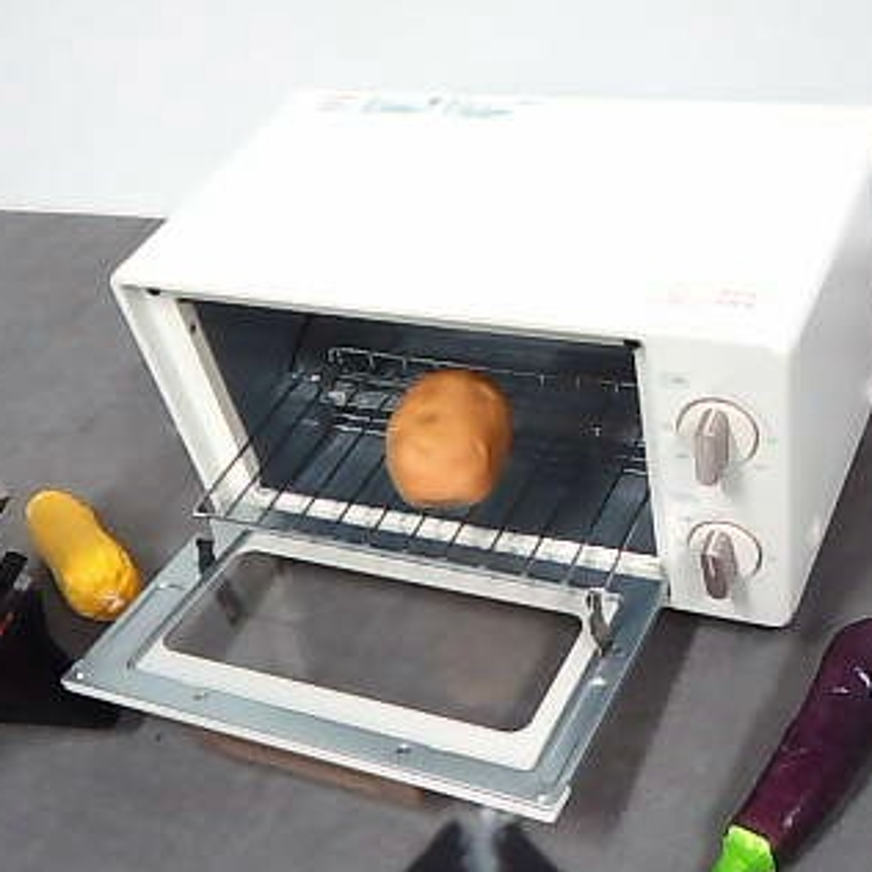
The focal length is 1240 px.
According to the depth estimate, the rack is 679 millimetres from the camera.
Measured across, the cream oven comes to 381 millimetres.
